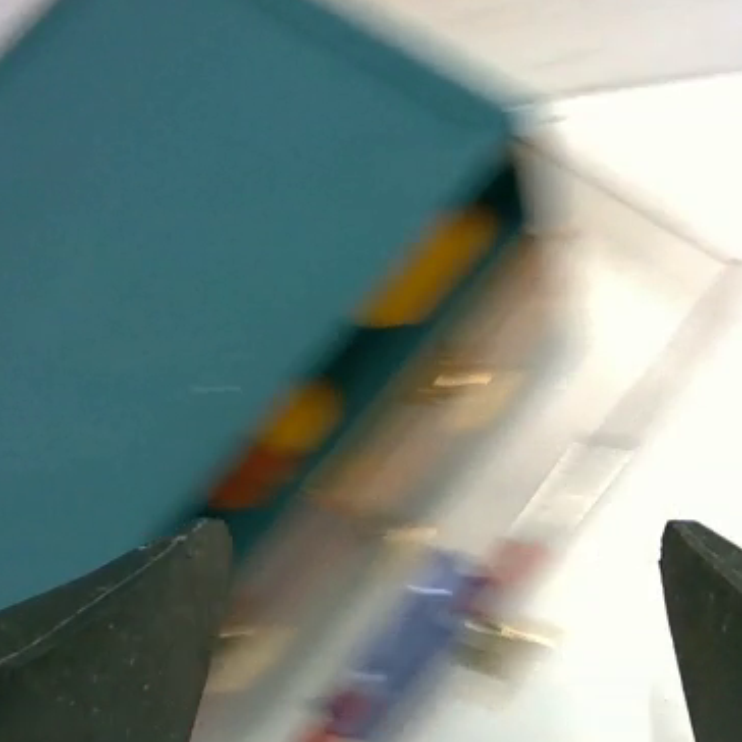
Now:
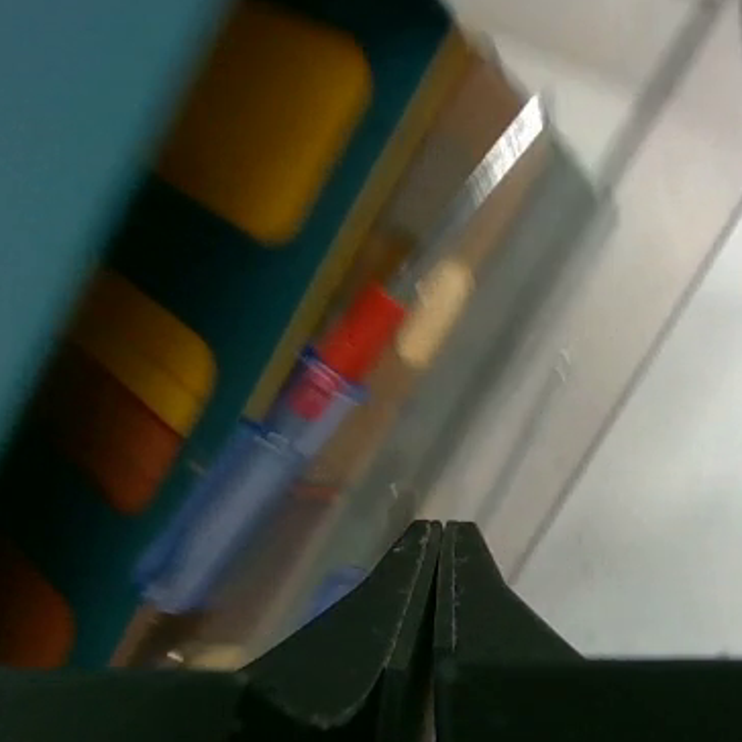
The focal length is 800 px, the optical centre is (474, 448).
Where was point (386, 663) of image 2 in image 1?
on the gripper
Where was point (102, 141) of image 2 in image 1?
[356, 256]
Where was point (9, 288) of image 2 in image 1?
[259, 332]
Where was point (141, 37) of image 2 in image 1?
[395, 200]
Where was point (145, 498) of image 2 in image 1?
[247, 499]
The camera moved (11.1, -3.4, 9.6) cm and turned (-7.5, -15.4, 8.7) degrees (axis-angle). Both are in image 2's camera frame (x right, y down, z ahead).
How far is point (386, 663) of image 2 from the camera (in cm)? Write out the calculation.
In image 1: it moves with the camera, so can't triangulate
Estimated depth ≈ 8.1 cm
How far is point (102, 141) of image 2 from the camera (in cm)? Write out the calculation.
In image 1: (356, 256)
Lens distortion: small
Without the rotation = (356, 256) rotated by (7.5, 15.4, -8.7) degrees = (535, 147)
Parallax in x = 535 − 102 = 433 px
Pixels from centre = 535 − 474 = 61 px
Depth = (focal length × move right − pixels from centre × move ahead) / parallax = (800 × 11.1 − 61 × 9.6) / 433 = (8880 − 585.6) / 433 = 8294.4 / 433 = 19.2 cm
